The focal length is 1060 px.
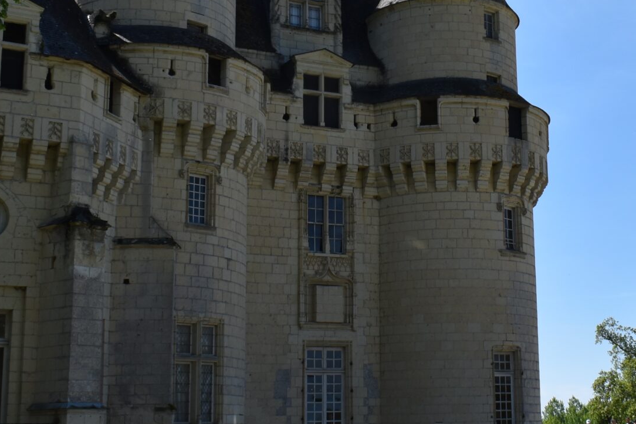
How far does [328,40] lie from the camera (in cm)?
3010

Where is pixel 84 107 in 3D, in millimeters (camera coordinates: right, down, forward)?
(-4797, -2176, 22614)

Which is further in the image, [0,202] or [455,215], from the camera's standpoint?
[455,215]

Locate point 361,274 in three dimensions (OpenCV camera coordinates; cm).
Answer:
(120, 170, 2900)

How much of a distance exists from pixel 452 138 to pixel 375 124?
2312 mm

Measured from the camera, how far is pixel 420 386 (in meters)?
27.8

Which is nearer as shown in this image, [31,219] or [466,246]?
[31,219]

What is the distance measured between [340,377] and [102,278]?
858 centimetres

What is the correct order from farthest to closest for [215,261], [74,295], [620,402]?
[620,402] → [215,261] → [74,295]

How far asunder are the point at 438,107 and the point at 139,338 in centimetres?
1057

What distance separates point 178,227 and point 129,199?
50.5 inches

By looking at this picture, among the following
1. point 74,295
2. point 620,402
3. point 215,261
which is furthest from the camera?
point 620,402

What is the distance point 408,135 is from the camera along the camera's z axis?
1146 inches

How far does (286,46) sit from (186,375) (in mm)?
9870

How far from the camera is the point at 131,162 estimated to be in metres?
24.4

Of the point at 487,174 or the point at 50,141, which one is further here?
the point at 487,174

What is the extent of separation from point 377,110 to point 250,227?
5028 mm

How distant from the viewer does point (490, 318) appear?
2798cm

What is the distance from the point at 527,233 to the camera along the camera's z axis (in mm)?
29673

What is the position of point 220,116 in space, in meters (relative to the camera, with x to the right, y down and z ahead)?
(-2.29, -2.30, 25.78)

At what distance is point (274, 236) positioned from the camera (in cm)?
2823

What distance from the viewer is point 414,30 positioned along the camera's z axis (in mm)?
30068

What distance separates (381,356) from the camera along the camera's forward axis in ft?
94.3
